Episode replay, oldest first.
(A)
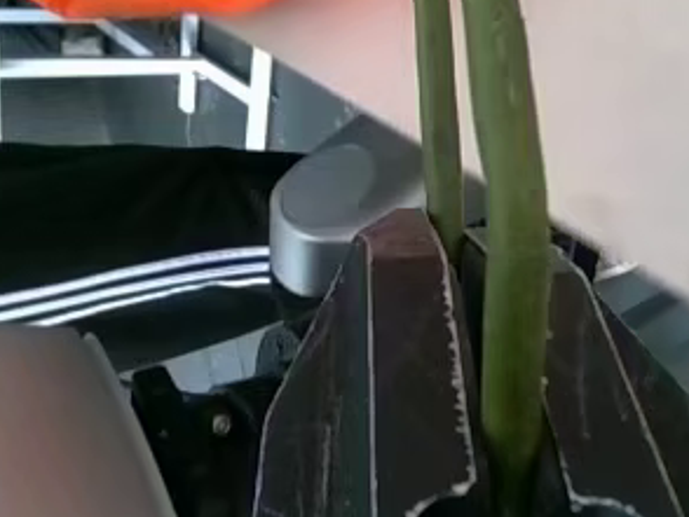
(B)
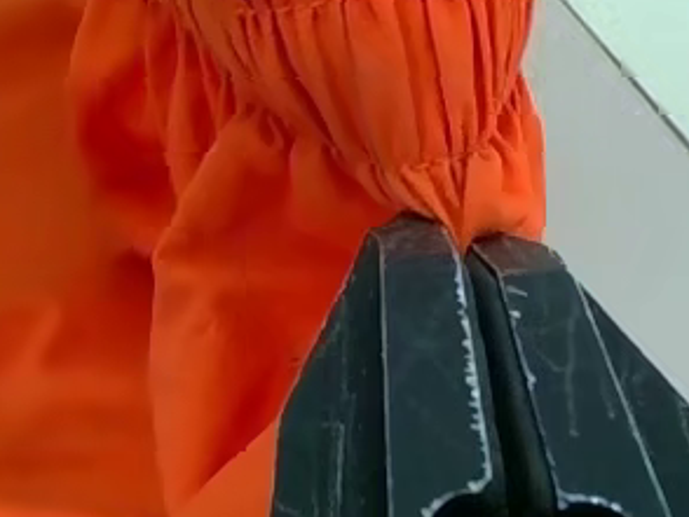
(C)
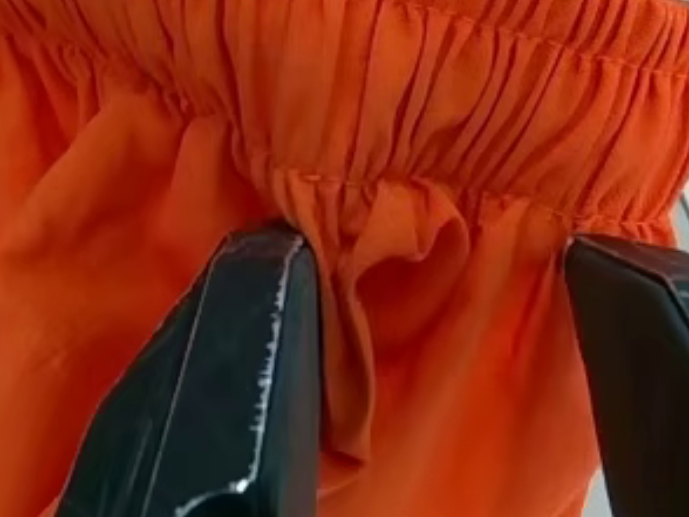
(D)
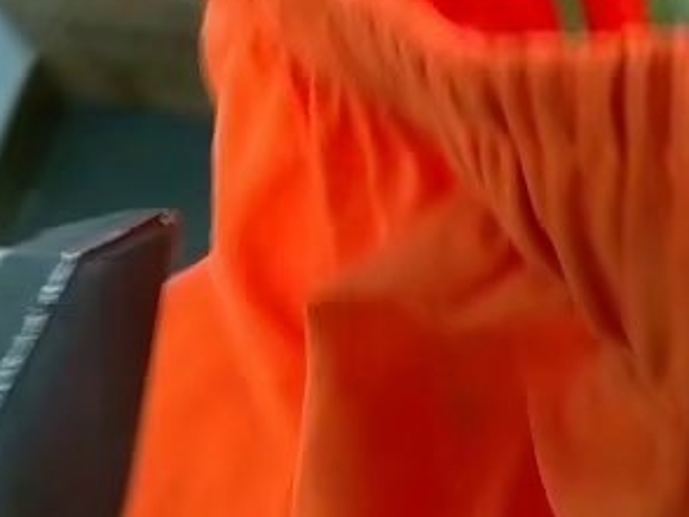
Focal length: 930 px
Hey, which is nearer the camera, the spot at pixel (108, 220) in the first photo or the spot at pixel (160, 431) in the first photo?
The spot at pixel (160, 431) in the first photo
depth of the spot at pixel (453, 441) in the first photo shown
Approx. 6.1 centimeters
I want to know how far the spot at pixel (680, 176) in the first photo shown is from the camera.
Approx. 15.0 centimeters
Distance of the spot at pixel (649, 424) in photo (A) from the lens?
Approx. 6.4 centimeters
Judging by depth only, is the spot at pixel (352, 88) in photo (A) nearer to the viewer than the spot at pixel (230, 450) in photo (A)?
Yep
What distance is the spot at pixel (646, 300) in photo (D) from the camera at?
Approx. 6.8 centimeters
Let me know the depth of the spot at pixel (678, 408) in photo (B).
Approx. 6.8 centimeters
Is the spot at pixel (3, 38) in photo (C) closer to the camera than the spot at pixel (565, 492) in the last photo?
Nope
